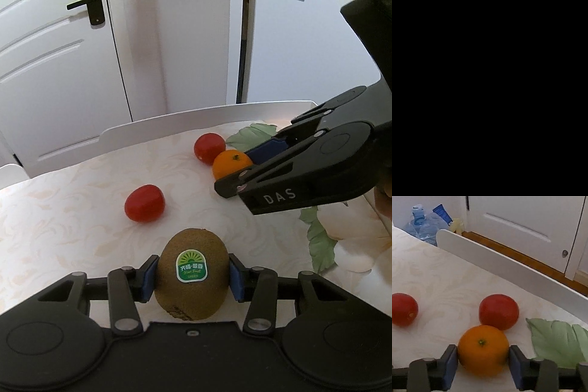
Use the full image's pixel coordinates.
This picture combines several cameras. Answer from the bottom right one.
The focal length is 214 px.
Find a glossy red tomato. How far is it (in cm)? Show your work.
Location: (498, 311)
Endpoints: (479, 305), (518, 317)
Size in the image = √((518 - 479)² + (317 - 305)²) = 41 px
Real size ≈ 3.4 cm
Depth = focal length · real size / size in the image = 214 · 3.4 / 41 = 17.7 cm
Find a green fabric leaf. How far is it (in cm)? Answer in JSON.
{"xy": [563, 341], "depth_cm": 16.5}
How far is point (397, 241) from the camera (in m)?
0.27
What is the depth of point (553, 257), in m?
1.23
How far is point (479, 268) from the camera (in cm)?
22.1
